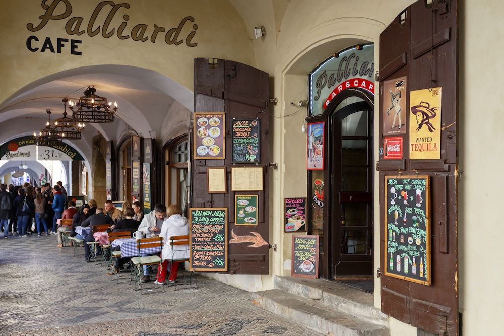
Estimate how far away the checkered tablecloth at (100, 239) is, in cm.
869.5
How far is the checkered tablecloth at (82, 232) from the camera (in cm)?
968.0
